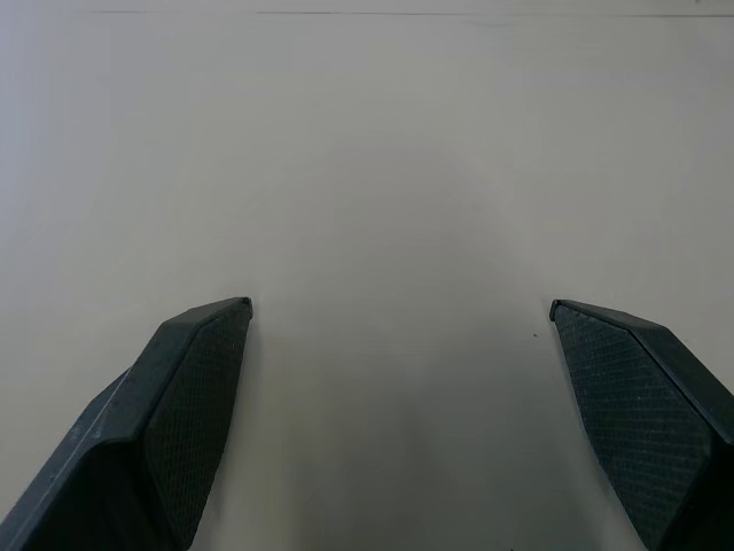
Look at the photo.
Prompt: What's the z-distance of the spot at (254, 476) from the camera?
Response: 8.4 cm

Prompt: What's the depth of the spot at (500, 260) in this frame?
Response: 11.3 cm

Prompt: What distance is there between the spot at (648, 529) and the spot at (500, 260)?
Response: 6.4 cm

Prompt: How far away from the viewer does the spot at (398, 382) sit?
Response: 9.4 cm

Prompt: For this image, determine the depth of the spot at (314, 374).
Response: 9.5 cm

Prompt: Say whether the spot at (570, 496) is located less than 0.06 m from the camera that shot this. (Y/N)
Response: N

